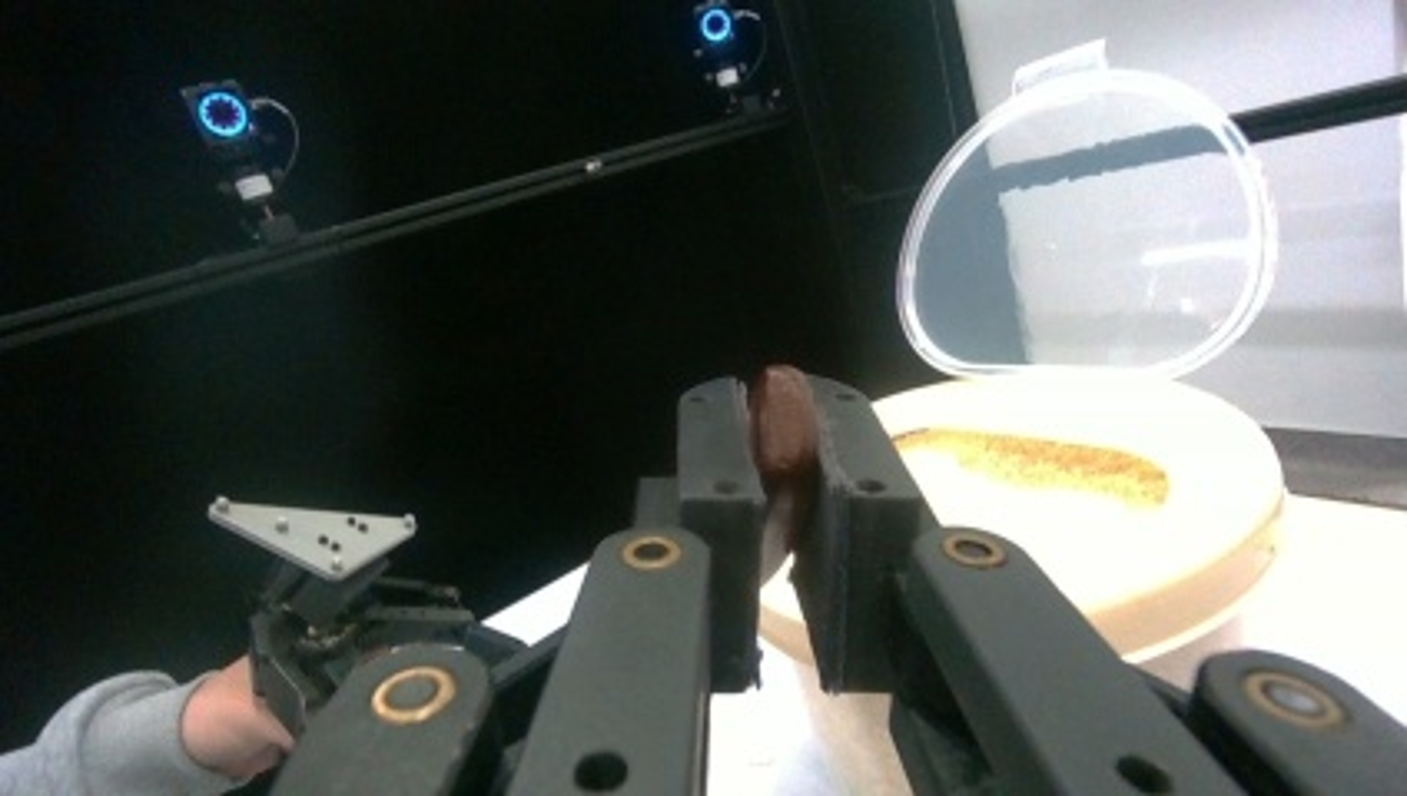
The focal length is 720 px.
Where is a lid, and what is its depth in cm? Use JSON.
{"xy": [1086, 260], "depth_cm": 30.1}
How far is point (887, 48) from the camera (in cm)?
148.0
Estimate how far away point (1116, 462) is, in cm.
27.3
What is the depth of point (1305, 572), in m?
0.38
